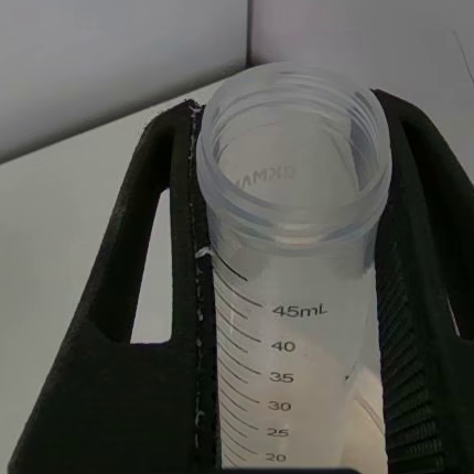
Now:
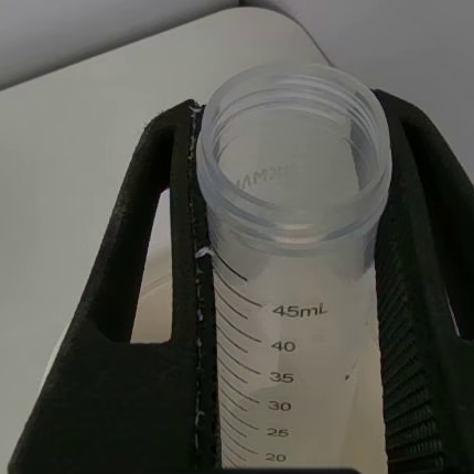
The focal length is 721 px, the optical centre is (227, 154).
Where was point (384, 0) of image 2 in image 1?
[383, 81]
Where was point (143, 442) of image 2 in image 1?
on the gripper
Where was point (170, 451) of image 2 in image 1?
on the gripper
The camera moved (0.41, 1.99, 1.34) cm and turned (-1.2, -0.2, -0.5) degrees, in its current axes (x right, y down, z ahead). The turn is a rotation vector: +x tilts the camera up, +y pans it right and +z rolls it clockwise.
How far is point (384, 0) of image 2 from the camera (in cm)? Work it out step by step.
Same point in image 1: (383, 81)
Lens distortion: small
With the camera's turn undone = (383, 81) rotated by (1.2, 0.2, 0.5) degrees = (387, 67)
Parallax in y = 67 - 0 = 67 px
Pixels from centre = 67 - 154 = -87 px
Depth = (focal length * move down - pixels from centre * move ahead) / parallax = (721 * 1.99 - (-87) * 1.34) / 67 = (1434.79 - (-116.58)) / 67 = 1551.37 / 67 = 23.2 cm
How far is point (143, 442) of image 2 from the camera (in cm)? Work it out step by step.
Same point in image 1: it moves with the camera, so can't triangulate
Depth ~ 7.2 cm
